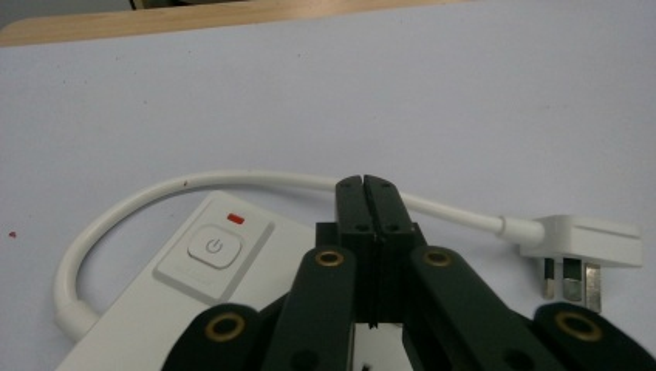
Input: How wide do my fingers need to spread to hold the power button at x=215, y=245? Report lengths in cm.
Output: 1.9
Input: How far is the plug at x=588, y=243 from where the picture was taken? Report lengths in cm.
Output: 13.3
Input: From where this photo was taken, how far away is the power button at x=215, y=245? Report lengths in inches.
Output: 4.9
